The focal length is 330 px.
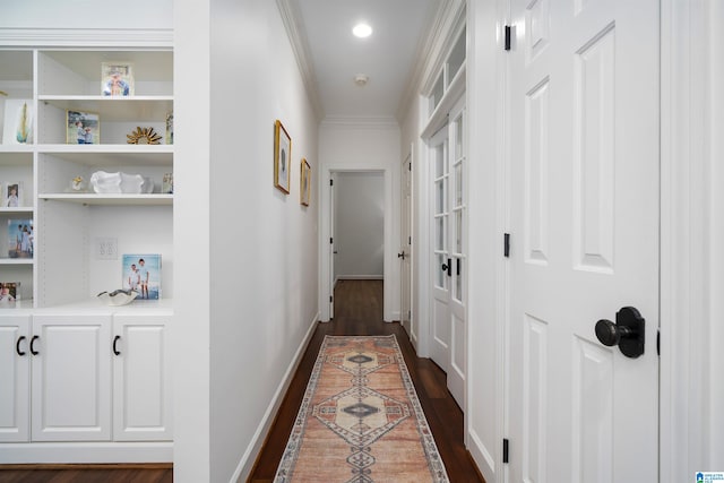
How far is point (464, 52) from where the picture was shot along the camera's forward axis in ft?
7.35

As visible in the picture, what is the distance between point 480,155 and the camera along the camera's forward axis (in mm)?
1655

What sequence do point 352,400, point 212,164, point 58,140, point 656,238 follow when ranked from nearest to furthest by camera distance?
1. point 656,238
2. point 212,164
3. point 58,140
4. point 352,400

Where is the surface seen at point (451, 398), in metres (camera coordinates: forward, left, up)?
(2.40, -0.65, -1.14)

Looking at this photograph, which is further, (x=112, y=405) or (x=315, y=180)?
(x=315, y=180)

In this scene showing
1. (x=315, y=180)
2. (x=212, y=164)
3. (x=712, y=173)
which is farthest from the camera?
(x=315, y=180)

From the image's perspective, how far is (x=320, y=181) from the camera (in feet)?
14.8

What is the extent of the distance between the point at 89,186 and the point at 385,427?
2.30m

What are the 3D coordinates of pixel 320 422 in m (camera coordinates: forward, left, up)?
(2.06, 0.26, -1.13)

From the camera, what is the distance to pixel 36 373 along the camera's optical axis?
1.64m

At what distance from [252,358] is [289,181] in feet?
4.55

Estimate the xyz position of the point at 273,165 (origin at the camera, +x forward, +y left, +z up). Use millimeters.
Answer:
(2141, 574, 490)

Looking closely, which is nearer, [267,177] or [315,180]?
[267,177]

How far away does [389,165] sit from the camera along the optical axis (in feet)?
15.1

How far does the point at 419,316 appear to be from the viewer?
324 cm

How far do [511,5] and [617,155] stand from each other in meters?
0.94

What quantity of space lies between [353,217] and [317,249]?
4.77 meters

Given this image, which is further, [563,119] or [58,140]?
[58,140]

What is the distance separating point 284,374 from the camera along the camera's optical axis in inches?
96.2

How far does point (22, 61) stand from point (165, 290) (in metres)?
1.47

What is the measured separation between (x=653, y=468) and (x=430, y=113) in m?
2.96

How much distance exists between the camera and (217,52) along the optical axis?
1.25m

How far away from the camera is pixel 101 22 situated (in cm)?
171
